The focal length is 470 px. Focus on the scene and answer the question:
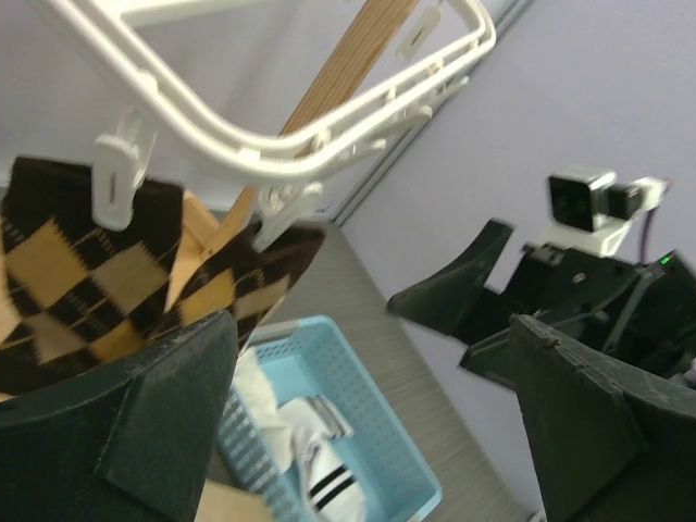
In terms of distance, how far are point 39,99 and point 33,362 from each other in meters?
0.46

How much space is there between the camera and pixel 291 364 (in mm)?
707

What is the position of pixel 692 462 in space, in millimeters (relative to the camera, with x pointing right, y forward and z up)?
(45, 58, -27)

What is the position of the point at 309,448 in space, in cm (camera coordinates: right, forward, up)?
(-4.6, 58.1, -23.1)

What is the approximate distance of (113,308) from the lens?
0.797 ft

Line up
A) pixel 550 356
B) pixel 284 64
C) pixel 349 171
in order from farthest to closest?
pixel 349 171
pixel 284 64
pixel 550 356

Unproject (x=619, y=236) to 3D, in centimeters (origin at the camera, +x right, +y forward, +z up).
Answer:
(18.8, 31.2, 1.7)

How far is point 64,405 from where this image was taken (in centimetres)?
7.6

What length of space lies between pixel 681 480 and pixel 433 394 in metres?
0.85

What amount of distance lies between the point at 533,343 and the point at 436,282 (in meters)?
0.22

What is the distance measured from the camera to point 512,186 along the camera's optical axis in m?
0.86

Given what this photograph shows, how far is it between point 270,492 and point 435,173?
0.69 meters

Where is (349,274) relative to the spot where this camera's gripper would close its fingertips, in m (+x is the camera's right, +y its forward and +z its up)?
(-0.002, 0.836, -0.010)

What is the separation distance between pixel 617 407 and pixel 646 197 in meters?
0.28

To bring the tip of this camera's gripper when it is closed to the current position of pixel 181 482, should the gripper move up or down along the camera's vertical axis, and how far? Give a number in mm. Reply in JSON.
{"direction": "down", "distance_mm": 31}

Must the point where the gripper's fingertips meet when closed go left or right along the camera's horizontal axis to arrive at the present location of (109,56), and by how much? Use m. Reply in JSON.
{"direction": "left", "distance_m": 0.090}

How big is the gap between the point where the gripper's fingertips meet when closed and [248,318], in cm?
12.8

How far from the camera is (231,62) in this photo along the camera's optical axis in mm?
682

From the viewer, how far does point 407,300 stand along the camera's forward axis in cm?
32.7

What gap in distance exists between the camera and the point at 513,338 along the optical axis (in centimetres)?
13.7

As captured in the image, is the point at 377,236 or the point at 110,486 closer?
the point at 110,486

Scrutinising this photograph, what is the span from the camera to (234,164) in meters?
0.18

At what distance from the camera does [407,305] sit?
1.073ft

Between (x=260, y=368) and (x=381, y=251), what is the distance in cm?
45.6

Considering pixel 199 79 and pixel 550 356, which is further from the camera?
pixel 199 79

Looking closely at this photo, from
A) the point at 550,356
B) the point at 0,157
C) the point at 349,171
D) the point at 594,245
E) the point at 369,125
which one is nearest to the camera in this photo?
the point at 550,356

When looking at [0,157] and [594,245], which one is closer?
[594,245]
